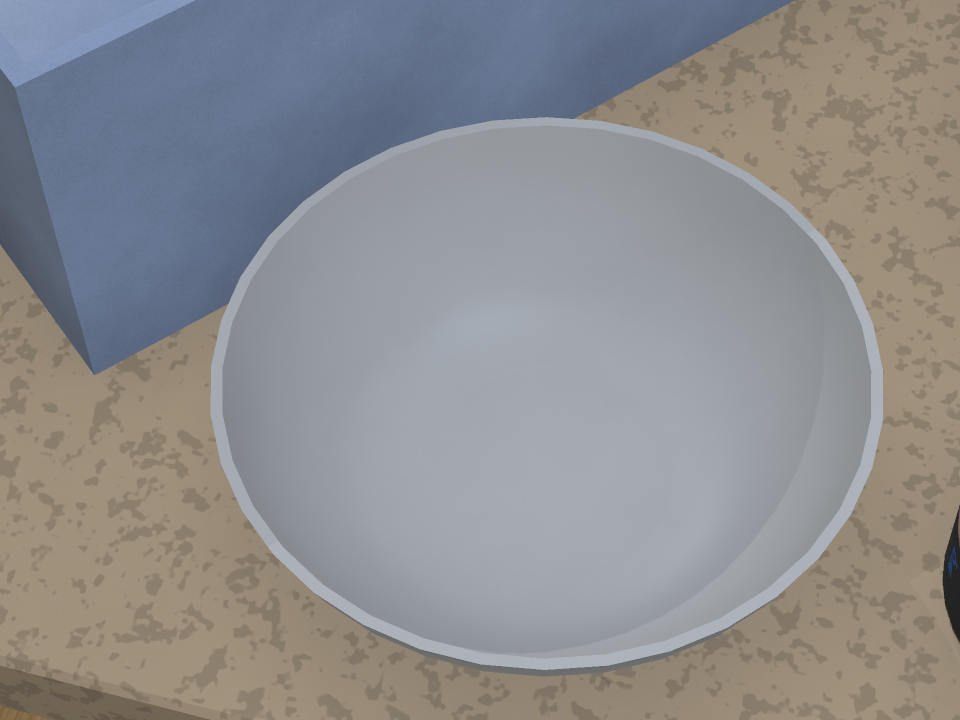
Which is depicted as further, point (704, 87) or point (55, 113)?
point (704, 87)

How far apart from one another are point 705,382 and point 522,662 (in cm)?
12.7

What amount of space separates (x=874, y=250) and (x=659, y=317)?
7.4cm

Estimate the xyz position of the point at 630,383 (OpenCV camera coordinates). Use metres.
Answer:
(0.042, 0.007, 0.622)

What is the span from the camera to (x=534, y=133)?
0.618 m

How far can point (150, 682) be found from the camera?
22.67 inches

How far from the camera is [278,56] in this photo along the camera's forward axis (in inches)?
22.98

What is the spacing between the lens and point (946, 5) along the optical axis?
0.710 metres

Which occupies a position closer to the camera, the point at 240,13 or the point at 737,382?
the point at 240,13

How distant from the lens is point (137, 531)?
1.976 feet

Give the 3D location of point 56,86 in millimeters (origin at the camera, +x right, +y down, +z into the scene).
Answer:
(-103, -67, 543)

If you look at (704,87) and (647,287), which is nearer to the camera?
(647,287)

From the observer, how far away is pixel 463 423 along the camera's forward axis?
616mm

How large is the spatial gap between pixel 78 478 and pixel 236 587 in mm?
57

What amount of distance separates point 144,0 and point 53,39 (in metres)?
0.032

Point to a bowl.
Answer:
(546, 395)

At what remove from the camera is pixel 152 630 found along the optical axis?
585 millimetres

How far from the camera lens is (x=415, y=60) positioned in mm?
619
